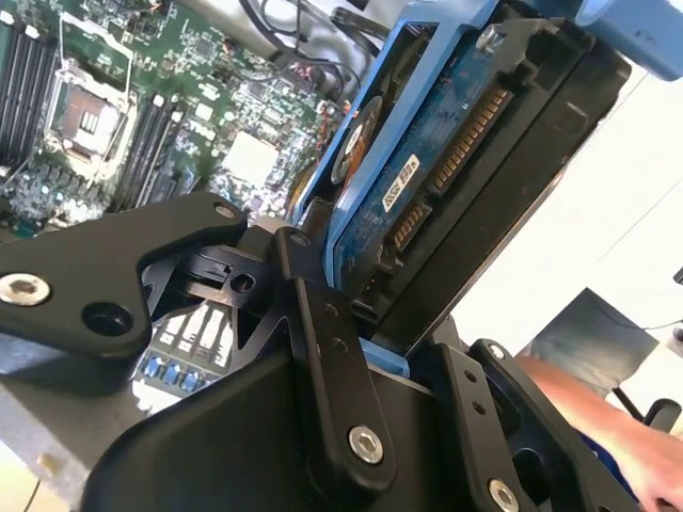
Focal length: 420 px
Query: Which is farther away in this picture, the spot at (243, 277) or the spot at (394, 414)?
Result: spot at (243, 277)
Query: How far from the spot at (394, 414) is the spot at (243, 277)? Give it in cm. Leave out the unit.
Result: 5
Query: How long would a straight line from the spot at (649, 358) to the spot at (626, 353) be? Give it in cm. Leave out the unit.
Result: 8
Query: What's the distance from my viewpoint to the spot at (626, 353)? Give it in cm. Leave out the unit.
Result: 102
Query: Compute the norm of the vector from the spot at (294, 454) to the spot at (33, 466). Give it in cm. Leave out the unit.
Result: 4
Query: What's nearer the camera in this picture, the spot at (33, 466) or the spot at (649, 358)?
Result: spot at (33, 466)
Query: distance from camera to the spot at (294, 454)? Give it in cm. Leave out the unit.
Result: 7
